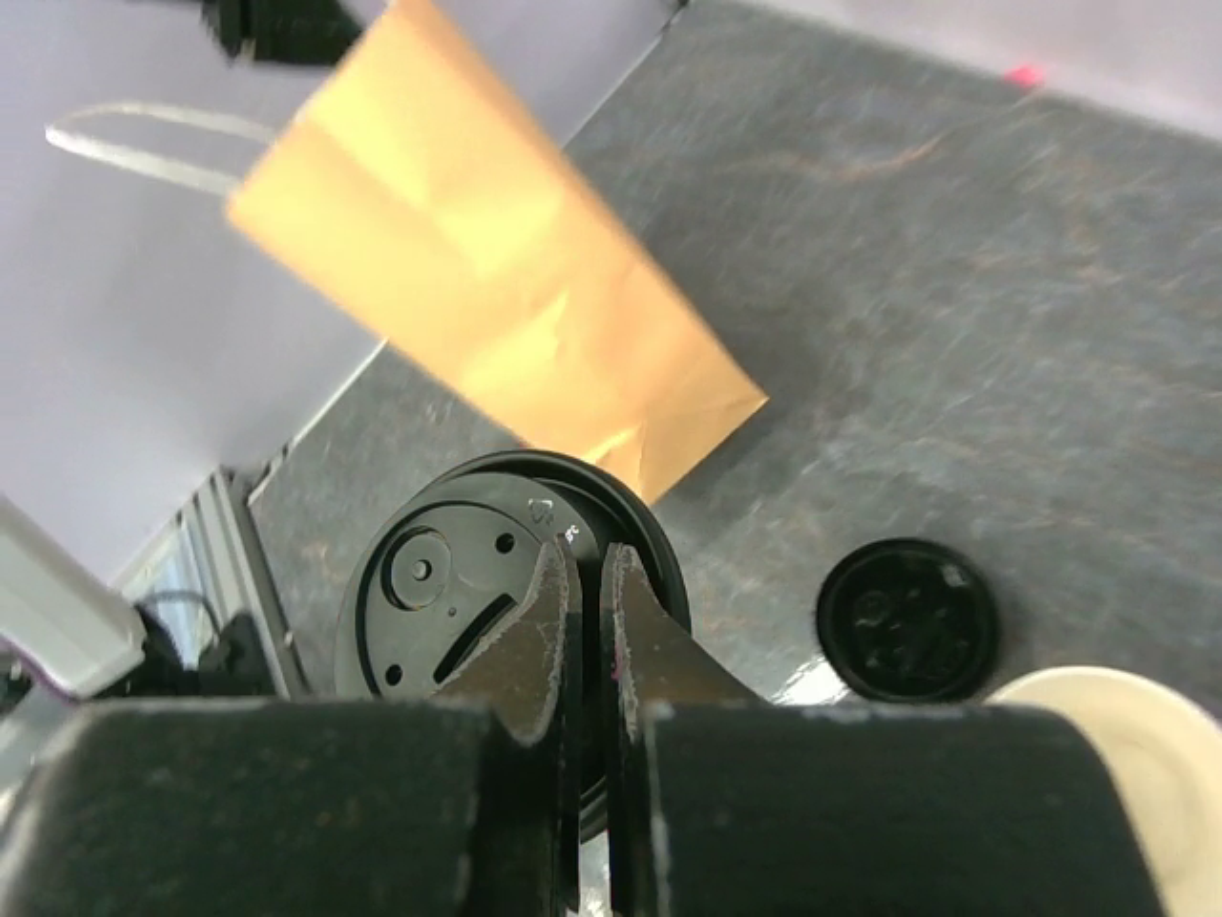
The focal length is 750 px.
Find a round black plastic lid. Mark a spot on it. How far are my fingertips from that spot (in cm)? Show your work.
Where the fingertips would meet: pixel (597, 564), depth ≈ 14.9 cm
Round black plastic lid: pixel (905, 612), depth ≈ 39.3 cm
Forward = object depth − fingertip depth = 39.3 − 14.9 = 24.4 cm
Right of the fingertips ≈ 15.9 cm
Down from the fingertips ≈ 5.9 cm
Total distance = √(forward² + right² + down²) = √(24.4² + 15.9² + 5.9²) = 29.7 cm
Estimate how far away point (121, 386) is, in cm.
74.2
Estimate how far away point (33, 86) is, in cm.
57.5
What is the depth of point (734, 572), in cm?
47.1
